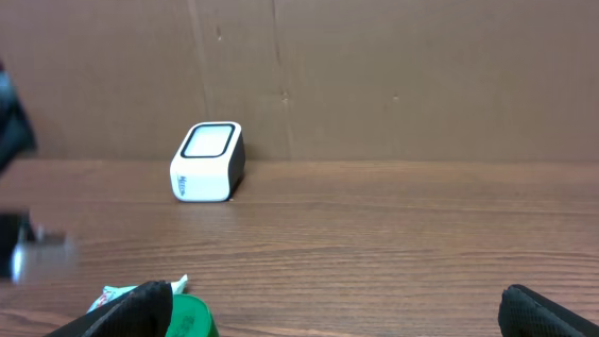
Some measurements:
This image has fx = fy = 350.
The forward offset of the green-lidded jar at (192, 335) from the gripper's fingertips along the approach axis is 7.5 centimetres.
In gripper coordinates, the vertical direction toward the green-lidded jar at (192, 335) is down.
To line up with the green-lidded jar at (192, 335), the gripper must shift left.
